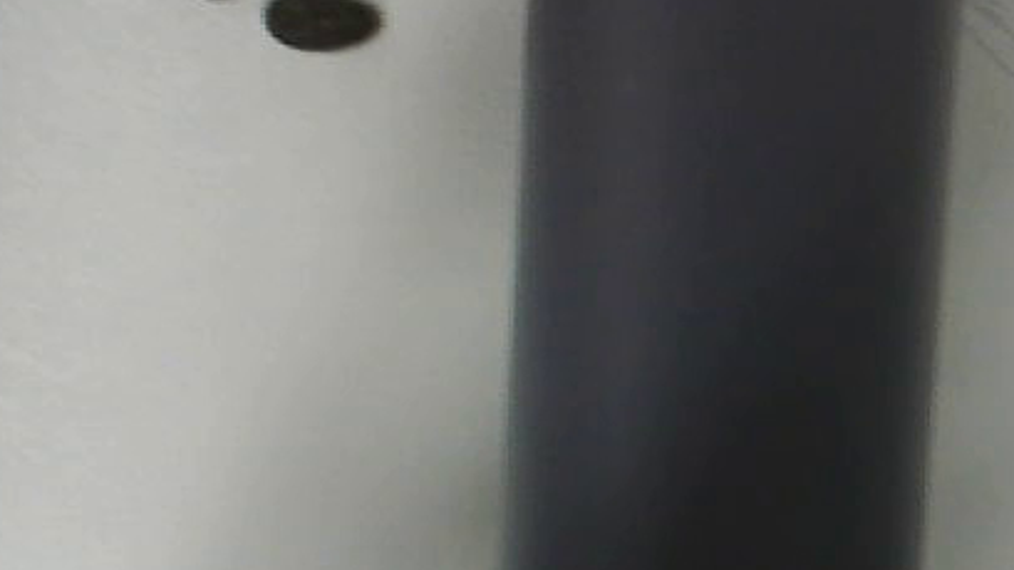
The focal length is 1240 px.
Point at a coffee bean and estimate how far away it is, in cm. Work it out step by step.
Location: (311, 21)
Opposite edges: (266, 19), (380, 19)
Size in pixels = 380 − 266 = 114 px
Physical size ≈ 1.3 cm
Depth = focal length × physical size / size in pixels = 1240 × 1.3 / 114 = 14.1 cm
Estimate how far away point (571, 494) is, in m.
0.086
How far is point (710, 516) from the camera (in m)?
0.083
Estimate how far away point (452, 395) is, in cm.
16.8
